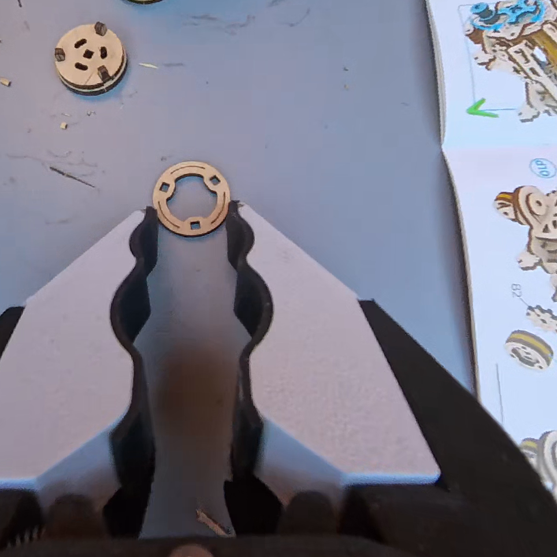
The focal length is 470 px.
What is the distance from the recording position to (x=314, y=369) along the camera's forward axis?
83mm

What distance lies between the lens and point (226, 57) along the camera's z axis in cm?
16.4

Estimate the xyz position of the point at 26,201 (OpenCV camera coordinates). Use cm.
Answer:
(-8.6, -2.6, 14.6)

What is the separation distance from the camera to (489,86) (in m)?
0.168

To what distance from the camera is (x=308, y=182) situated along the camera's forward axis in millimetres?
160

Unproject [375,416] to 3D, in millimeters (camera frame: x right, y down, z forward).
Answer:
(14, 21, 77)

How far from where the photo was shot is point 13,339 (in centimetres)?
8.0

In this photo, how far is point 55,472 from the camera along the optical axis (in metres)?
0.061

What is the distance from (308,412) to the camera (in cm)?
7.6

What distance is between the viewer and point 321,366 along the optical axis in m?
0.084

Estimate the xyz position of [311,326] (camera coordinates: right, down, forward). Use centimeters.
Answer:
(0.5, 0.9, 9.2)

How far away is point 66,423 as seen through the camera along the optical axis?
67mm
